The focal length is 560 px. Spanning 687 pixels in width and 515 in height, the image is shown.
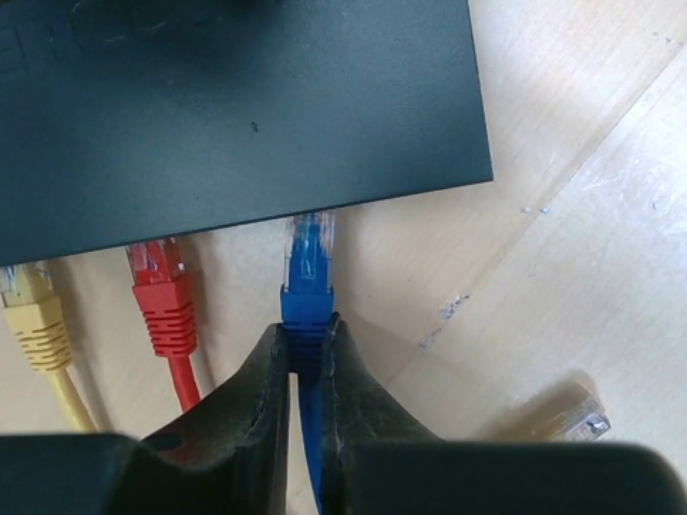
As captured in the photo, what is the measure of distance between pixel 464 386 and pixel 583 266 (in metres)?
0.044

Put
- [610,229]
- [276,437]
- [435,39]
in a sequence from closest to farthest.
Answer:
[276,437] → [435,39] → [610,229]

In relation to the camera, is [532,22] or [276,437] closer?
[276,437]

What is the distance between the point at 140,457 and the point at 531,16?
130mm

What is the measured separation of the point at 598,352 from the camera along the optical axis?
5.64 inches

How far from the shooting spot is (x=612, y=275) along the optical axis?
0.138m

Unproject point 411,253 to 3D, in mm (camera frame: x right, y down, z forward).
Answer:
(18, -1, 148)

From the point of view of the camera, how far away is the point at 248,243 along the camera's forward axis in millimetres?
157

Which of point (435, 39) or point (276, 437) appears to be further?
point (435, 39)

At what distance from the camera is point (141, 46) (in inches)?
4.93

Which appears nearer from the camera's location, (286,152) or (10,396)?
(286,152)

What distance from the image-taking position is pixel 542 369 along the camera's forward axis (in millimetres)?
147

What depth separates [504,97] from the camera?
0.135m

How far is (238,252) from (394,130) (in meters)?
0.062

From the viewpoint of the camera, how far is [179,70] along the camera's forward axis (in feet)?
0.410

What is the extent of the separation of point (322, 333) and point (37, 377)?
108 mm

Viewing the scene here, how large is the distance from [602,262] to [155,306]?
4.52 inches

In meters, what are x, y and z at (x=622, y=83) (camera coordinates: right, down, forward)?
(0.063, -0.040, 0.129)

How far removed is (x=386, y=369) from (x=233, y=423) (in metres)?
0.079

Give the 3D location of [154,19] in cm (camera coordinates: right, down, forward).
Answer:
(-4.2, -5.3, 12.3)

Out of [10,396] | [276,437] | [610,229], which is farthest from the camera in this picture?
[10,396]

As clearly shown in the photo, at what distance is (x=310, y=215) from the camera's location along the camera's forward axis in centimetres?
14.0

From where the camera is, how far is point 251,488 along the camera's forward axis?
0.175 feet
